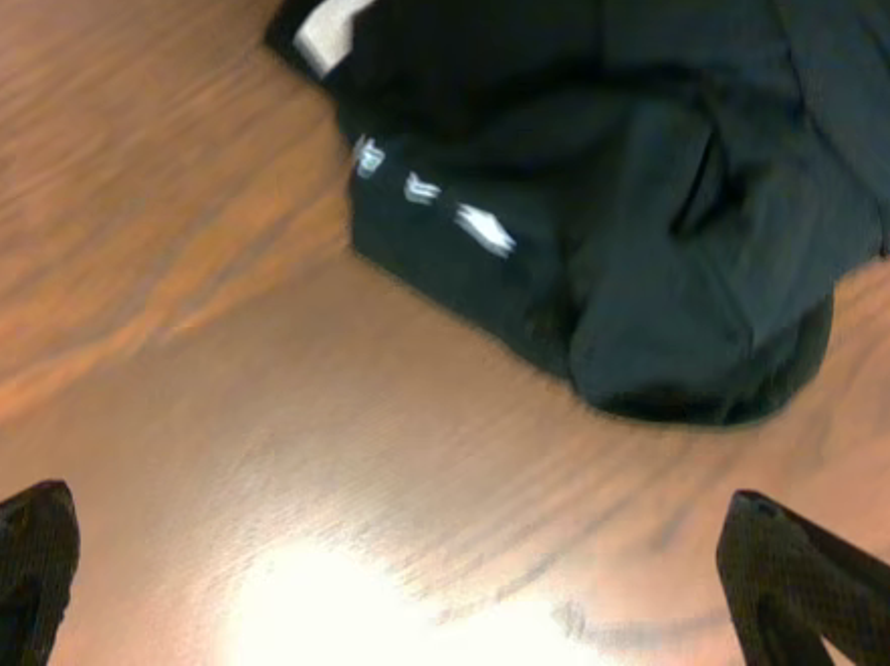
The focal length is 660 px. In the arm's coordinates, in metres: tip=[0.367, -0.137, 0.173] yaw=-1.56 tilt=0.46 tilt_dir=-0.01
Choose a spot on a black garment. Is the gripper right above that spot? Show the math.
Black garment: at (729, 114)
Going straight down, the gripper lands at: (395, 392)
Error right in the picture ≈ 0.098 m
Error up in the picture ≈ 0.092 m
Picture right, in the arm's axes = (cos(yaw), sin(yaw)) = (cos(-1.56), sin(-1.56)) = (0.011, -1.000)
Picture up, in the arm's axes = (-sin(yaw), cos(yaw)) = (1.000, 0.011)
Move = error right * picture right + error up * picture up = 0.098 * (0.011, -1.000) + 0.092 * (1.000, 0.011) = (0.093, -0.097) m
Target = tip + move = (0.367, -0.137) + (0.093, -0.097) = (0.460, -0.234) m
Length of the move = sqrt(0.093^2 + (-0.097)^2) = 0.134 m
Lined up (within 0.02 m)? 0.134 >= 0.02, so no
